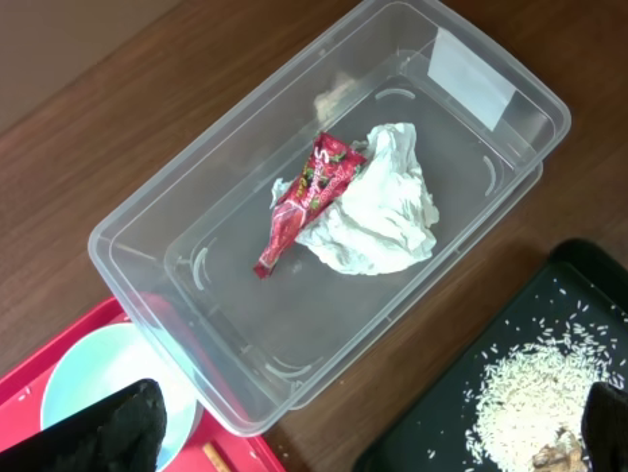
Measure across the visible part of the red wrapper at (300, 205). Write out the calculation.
Real size ≈ 13.4 cm
Opposite edges: (255, 270), (344, 145)
Apparent size = √((344 − 255)² + (270 − 145)²) = 153 px
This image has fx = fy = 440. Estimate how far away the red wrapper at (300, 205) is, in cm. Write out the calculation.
Distance from the camera = focal length × real size ÷ apparent size = 440 × 13.4 ÷ 153 = 38.5 cm
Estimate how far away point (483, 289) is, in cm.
38.8
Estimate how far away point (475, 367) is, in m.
0.368
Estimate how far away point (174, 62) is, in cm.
46.4
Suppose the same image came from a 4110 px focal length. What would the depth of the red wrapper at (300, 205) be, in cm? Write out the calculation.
Distance from the camera = focal length × real size ÷ apparent size = 4110 × 13.4 ÷ 153 = 360.0 cm
